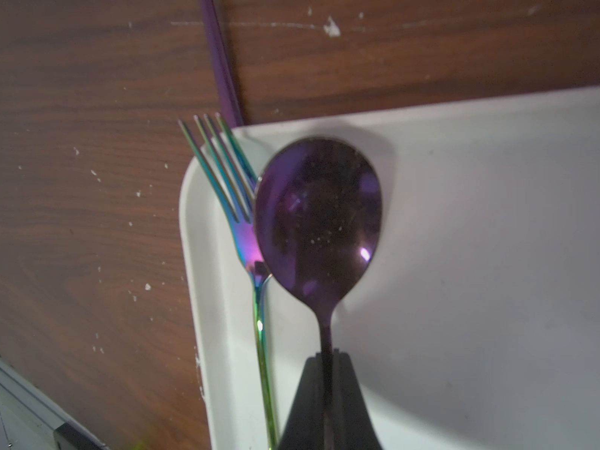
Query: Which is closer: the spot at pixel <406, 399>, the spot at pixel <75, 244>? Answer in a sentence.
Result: The nearer one is the spot at pixel <406, 399>.
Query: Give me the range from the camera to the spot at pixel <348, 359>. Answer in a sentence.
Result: It's about 7.9 cm away.
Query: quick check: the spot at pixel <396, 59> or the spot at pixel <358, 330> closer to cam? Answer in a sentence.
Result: The spot at pixel <396, 59> is closer.
